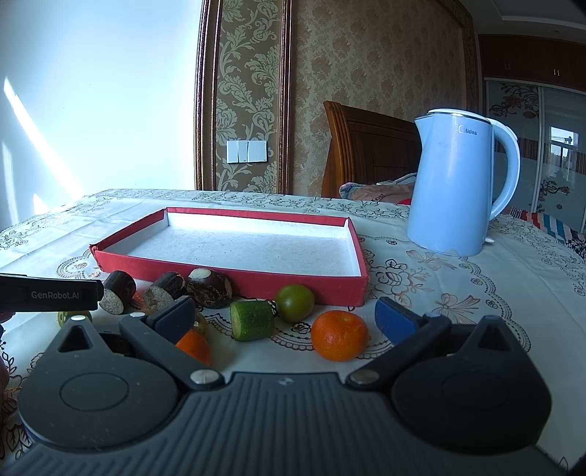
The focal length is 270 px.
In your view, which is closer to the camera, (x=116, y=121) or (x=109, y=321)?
(x=109, y=321)

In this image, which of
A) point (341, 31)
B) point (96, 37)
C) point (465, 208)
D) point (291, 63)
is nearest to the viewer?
point (465, 208)

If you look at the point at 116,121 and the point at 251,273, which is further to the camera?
the point at 116,121

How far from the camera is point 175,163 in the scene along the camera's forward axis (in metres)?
0.98

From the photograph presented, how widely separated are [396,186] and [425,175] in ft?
3.01

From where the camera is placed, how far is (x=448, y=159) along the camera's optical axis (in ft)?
1.19

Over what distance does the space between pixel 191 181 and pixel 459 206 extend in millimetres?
927

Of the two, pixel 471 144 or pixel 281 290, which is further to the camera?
pixel 471 144

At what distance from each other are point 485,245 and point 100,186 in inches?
47.09

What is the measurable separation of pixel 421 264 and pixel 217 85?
948 millimetres

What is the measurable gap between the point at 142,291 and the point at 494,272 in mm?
468

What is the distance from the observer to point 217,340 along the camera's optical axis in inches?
8.25

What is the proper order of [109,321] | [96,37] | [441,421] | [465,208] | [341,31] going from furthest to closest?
[341,31]
[96,37]
[465,208]
[109,321]
[441,421]

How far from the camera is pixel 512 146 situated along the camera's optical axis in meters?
0.33

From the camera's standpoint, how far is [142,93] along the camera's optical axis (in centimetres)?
83.1

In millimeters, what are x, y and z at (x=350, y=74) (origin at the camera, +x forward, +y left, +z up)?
(1296, -364, 865)

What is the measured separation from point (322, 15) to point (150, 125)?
40.89 inches

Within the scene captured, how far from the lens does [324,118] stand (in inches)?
50.53

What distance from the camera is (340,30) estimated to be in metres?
1.17

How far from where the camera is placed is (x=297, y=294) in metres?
0.23

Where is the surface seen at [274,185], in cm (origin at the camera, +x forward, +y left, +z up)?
(118.7, 4.6, 20.1)

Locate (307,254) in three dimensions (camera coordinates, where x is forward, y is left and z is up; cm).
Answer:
(36.7, -3.1, -3.0)

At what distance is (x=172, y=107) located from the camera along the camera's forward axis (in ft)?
2.94
